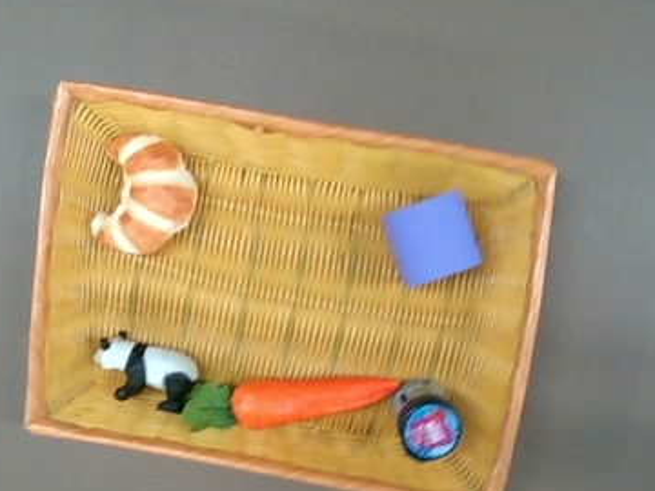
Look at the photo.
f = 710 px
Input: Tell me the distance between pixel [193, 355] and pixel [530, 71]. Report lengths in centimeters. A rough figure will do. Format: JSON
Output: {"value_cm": 38}
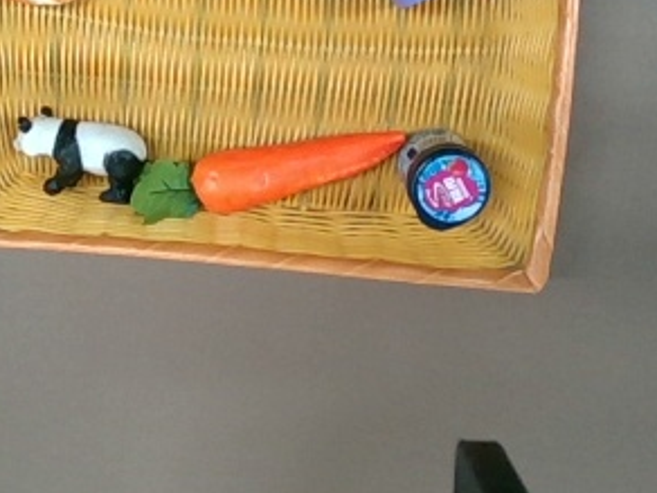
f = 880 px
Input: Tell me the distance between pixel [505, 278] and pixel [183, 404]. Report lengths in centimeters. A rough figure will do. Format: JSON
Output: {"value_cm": 25}
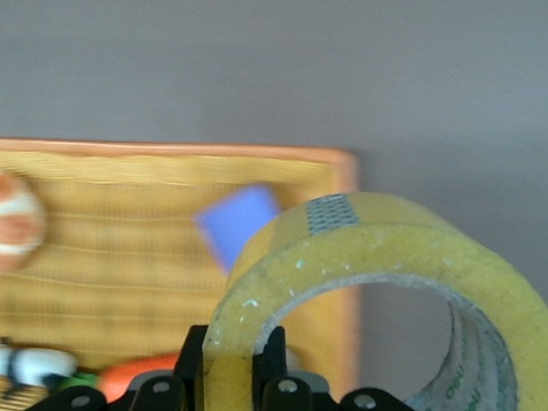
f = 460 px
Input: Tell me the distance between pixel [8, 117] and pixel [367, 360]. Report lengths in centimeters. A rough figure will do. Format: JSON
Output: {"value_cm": 43}
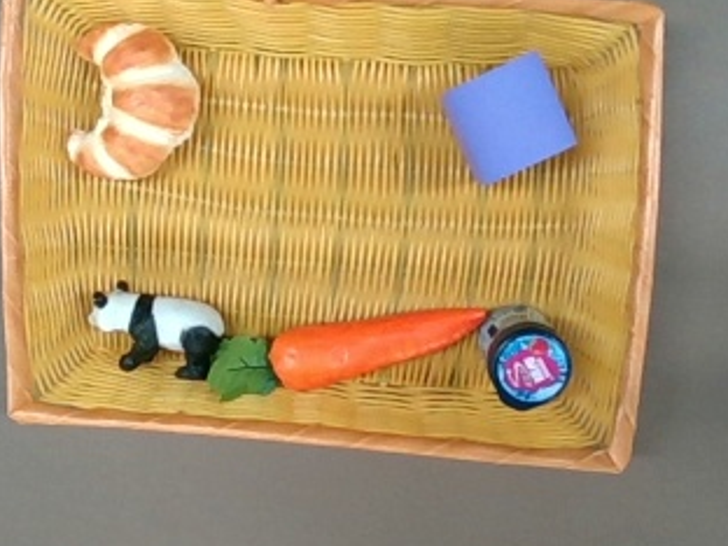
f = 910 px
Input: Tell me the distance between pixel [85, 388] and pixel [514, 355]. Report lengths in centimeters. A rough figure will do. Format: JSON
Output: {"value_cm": 28}
